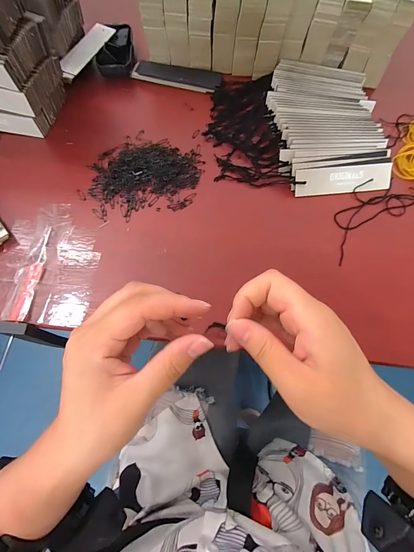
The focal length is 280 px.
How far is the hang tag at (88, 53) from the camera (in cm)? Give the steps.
Edges: (110, 27), (62, 76)
Real size ≈ 10.1 cm
Apparent size = √((110 - 62)² + (76 - 27)²) = 69 px
Distance = focal length · real size / apparent size = 280 · 10.1 / 69 = 41.0 cm
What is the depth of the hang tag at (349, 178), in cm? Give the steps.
Edges: (294, 186), (391, 178)
Real size ≈ 12.3 cm
Apparent size = √((391 - 294)² + (186 - 178)²) = 97 px
Distance = focal length · real size / apparent size = 280 · 12.3 / 97 = 35.5 cm
